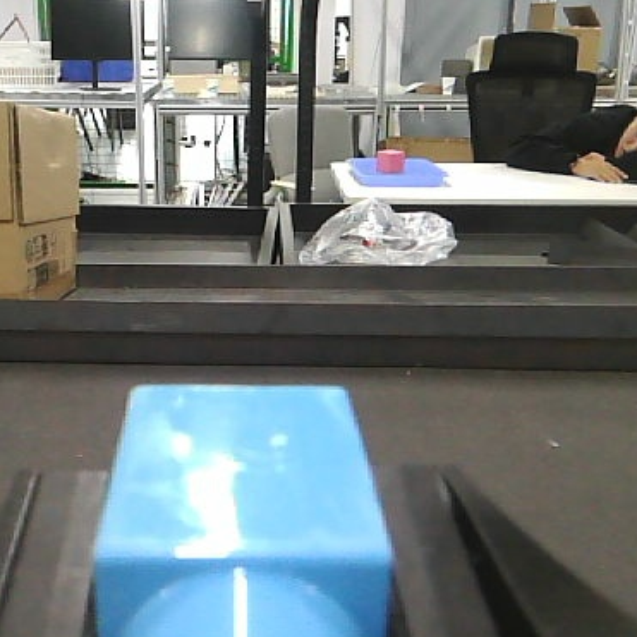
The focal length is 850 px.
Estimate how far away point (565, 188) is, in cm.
211.4
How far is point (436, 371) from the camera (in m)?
0.925
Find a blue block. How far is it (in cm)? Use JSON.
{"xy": [244, 491], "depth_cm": 8.9}
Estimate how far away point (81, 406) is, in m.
0.856
